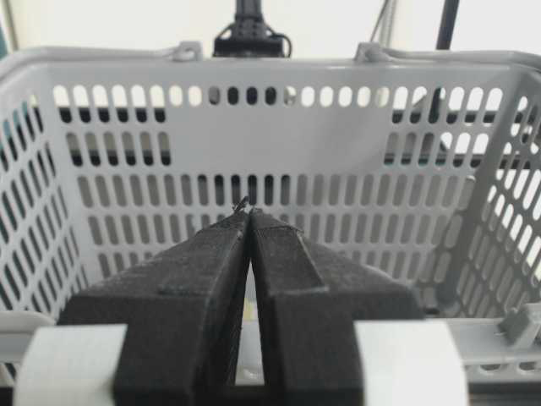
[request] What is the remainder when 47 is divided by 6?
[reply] The remainder is 5, because 6 times 7 is 42 and 47 minus 42 is 5.
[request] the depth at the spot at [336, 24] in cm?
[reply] ~132.6 cm
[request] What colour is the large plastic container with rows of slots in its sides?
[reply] Light grey
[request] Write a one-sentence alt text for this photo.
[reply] A dark gripper with white pads reaches towards a grey plastic basket with slotted sides.
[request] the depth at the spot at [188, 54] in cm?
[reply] ~41.0 cm
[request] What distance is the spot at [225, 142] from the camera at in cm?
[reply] ~45.7 cm
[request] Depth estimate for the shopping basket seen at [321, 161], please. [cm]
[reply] ~47.4 cm
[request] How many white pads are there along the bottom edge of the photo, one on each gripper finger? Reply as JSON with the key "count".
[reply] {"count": 2}
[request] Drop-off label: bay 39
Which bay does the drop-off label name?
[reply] Bay 39
